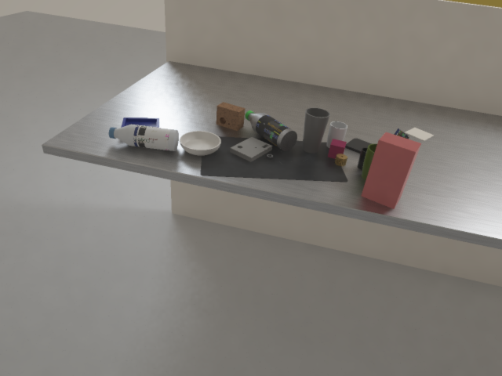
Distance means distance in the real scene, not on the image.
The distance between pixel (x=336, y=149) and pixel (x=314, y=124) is 97 millimeters.
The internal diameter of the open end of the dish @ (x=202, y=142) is 107 millimeters.
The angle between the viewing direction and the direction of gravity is 56°.
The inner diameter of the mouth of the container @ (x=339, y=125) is 47 millimeters.
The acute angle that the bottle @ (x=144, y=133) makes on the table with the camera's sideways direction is 5°.
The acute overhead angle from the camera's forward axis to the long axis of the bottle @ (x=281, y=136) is 40°.
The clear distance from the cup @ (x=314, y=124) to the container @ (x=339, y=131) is 26 millimeters.
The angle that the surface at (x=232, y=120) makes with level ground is 89°.
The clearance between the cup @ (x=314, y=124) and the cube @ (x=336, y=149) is 27 millimeters.
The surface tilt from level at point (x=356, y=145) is 1°.
